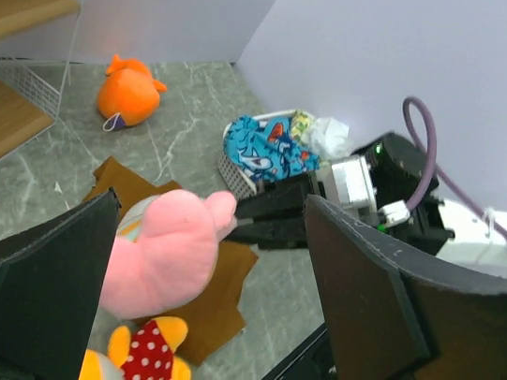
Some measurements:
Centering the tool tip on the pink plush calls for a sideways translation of 3.8 centimeters left.
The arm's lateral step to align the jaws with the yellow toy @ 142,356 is 9.6 centimeters left.
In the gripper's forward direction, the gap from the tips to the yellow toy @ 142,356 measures 1.4 centimeters.
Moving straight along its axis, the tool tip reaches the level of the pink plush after 1.0 centimeters.
